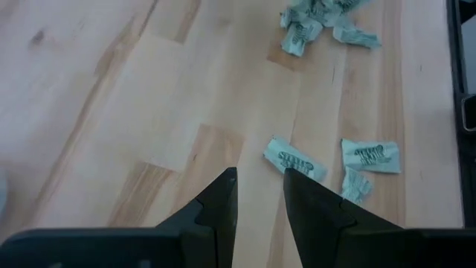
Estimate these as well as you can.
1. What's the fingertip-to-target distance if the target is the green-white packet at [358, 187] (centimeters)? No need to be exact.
around 15 cm
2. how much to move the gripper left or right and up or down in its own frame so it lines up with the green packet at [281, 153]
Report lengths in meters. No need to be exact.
right 0.03 m and down 0.04 m
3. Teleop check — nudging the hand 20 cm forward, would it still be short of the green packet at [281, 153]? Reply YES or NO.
NO
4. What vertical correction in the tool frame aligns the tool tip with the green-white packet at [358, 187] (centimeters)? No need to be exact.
down 6 cm
